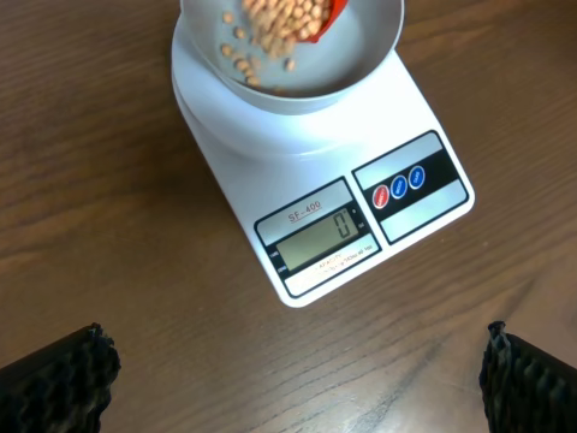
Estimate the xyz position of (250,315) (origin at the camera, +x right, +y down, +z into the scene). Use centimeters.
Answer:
(-2.5, 6.5, 25.9)

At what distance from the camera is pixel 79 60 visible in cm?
28.4

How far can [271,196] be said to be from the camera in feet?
0.82

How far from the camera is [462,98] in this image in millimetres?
294

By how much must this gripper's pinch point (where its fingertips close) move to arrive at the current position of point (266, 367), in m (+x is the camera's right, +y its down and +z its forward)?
(-0.017, 0.064, 0.158)

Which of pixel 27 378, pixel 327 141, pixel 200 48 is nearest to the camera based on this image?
pixel 27 378

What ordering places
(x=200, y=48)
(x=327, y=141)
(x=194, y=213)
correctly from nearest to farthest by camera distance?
(x=200, y=48) < (x=327, y=141) < (x=194, y=213)

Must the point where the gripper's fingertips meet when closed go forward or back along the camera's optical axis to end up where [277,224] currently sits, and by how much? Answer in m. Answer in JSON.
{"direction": "forward", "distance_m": 0.154}

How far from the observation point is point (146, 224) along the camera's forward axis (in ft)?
0.87

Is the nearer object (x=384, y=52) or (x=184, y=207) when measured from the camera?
(x=384, y=52)

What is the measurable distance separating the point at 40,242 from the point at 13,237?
17 millimetres

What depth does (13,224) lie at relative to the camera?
262 millimetres

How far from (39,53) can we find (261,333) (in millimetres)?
253

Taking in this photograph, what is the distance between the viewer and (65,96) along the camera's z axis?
27.9 centimetres

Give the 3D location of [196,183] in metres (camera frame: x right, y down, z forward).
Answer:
(-0.063, -0.023, 0.272)

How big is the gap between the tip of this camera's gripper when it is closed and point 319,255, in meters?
0.16

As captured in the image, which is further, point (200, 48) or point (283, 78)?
point (283, 78)

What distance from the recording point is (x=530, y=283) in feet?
0.89

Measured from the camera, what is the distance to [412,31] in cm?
30.2

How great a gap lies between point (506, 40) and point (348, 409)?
1.000 feet

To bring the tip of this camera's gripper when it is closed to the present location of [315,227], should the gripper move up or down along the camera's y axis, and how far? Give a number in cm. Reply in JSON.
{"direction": "up", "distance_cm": 2.7}

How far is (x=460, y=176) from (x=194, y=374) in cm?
22.1

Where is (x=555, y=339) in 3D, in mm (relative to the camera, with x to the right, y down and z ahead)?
(188, 87, 266)

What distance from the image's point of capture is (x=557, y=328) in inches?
10.51

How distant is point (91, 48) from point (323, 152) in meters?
0.19

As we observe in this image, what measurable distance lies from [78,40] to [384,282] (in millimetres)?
279

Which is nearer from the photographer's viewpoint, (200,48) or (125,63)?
(200,48)
